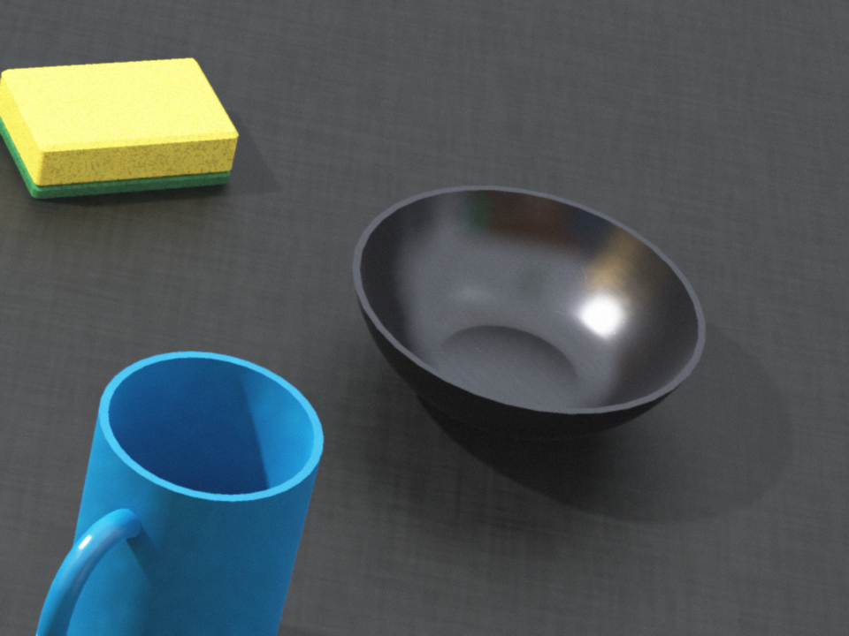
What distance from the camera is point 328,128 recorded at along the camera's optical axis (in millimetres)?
1445

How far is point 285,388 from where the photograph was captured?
111.8cm

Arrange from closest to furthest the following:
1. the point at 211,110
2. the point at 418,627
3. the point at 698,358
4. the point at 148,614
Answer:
the point at 148,614 < the point at 418,627 < the point at 698,358 < the point at 211,110

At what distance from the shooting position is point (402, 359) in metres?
1.26

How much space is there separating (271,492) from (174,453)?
8.2cm

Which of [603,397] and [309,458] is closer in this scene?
[309,458]

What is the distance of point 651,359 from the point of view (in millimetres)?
1329

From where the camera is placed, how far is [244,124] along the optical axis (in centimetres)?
143.4

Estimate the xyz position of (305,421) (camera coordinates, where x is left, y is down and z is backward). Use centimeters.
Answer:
(4.0, 3.5, -111.2)

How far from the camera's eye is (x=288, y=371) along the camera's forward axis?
1307 millimetres

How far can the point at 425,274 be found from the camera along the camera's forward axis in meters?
1.35

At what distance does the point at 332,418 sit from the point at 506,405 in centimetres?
7.9

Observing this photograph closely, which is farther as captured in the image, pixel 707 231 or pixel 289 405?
pixel 707 231

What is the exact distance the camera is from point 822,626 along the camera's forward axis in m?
1.25

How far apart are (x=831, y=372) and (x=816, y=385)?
0.01 m

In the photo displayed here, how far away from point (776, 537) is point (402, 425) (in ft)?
0.50

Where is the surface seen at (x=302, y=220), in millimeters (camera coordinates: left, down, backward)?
(51, -41, -1388)
